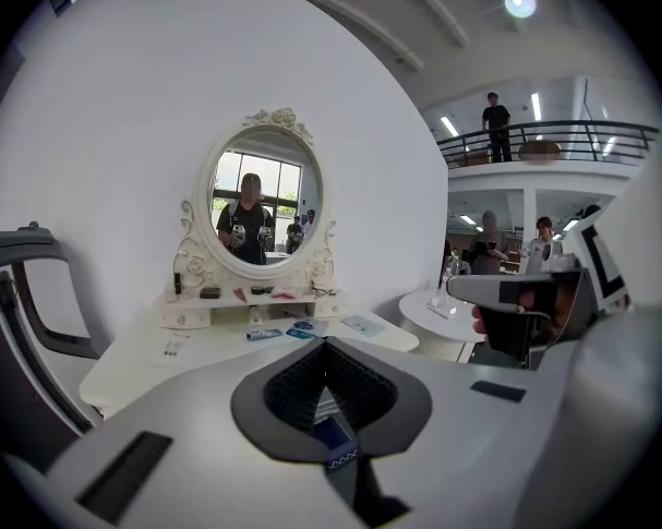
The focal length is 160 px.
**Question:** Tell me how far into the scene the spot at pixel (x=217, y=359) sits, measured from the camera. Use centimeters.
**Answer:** 32.8 centimeters

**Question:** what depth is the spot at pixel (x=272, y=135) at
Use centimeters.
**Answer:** 53.3 centimeters

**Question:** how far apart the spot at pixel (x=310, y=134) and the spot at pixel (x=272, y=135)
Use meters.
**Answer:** 0.166 meters

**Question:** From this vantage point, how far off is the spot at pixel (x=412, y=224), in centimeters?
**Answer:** 111.8 centimeters

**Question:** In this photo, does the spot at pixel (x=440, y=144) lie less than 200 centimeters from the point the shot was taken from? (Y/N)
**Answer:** N

